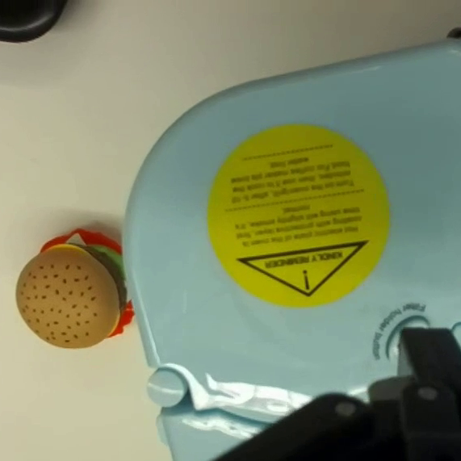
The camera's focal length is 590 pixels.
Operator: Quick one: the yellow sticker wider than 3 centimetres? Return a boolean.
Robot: True
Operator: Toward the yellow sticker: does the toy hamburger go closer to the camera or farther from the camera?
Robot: Closer
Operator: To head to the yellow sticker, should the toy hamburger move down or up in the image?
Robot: Up
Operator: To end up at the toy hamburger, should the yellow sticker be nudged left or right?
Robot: Left
